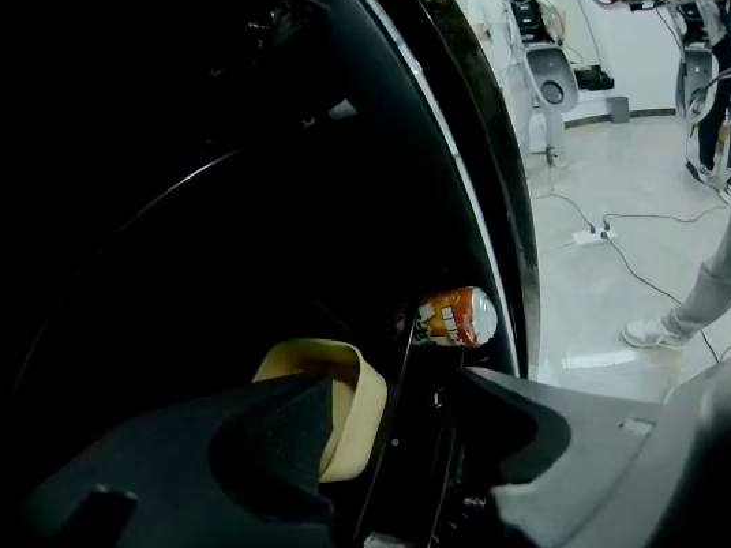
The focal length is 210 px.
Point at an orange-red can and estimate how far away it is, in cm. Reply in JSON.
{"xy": [454, 315], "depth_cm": 19.2}
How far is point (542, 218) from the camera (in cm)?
116.7
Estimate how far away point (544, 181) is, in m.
1.41
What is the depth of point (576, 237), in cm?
90.2
